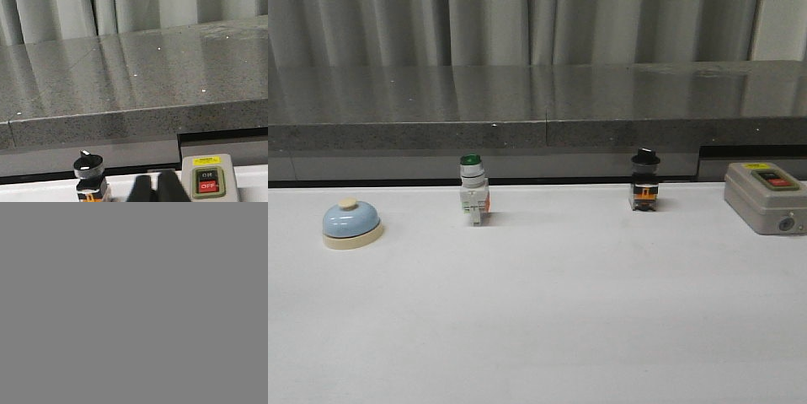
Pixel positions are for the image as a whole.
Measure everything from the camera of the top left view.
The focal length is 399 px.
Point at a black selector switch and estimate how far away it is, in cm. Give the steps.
Location: (89, 184)
Endpoints: (76, 185), (107, 181)
Span in the image = √((107 − 76)² + (185 − 181)²) = 31 px
Actual span ≈ 3.5 cm
Depth = focal length × actual span / span in the image = 399 × 3.5 / 31 = 45.0 cm
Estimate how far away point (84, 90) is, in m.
0.631
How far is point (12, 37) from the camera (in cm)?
116.5
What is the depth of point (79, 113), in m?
0.529
